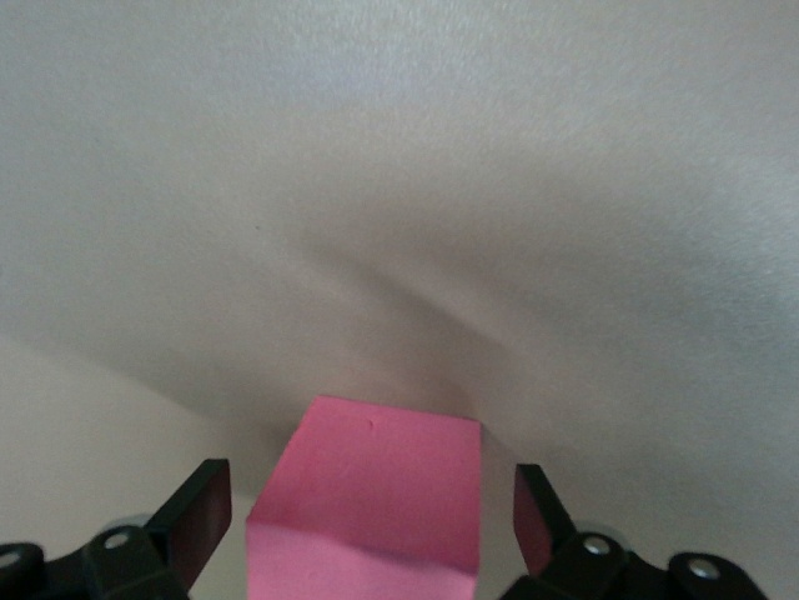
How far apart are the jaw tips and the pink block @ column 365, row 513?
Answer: 37 mm.
